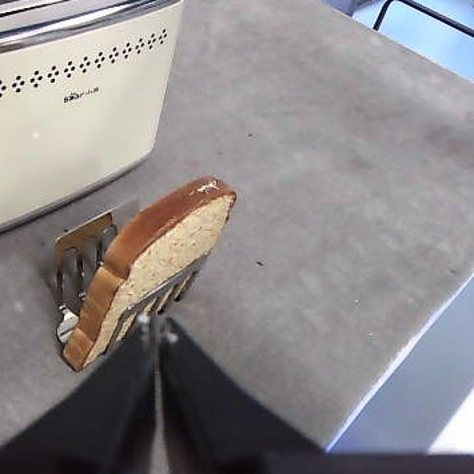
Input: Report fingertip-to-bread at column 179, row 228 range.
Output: 8.2 in.
